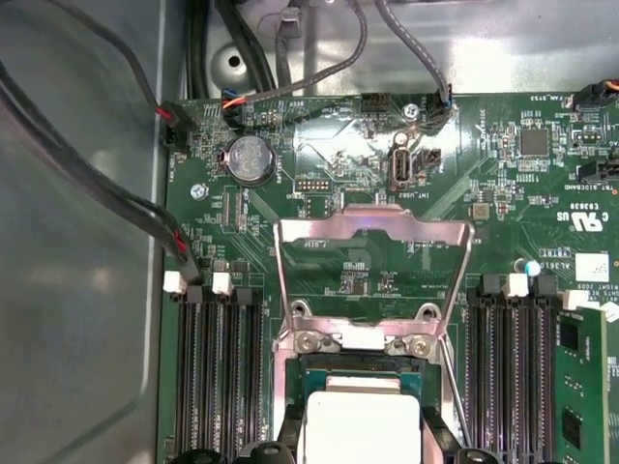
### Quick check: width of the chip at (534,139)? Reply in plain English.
I'd say 11 mm.

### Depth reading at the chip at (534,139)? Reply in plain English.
About 163 mm.

